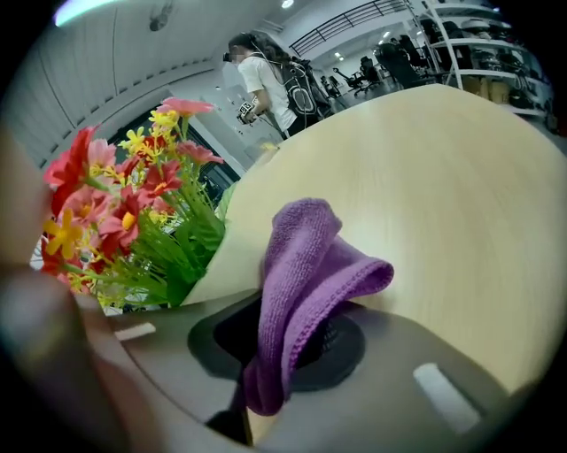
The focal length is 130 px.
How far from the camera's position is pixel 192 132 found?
6.320 feet

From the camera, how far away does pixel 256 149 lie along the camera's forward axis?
590mm

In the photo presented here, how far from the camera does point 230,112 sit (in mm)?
1636

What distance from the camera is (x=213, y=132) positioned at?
1838mm

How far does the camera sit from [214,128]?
69.63 inches

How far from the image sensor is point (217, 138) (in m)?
1.936

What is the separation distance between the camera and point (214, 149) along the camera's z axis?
2.192 meters

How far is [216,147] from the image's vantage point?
2.136 meters

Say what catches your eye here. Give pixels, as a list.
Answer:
- person [265,79]
- purple cloth [306,266]
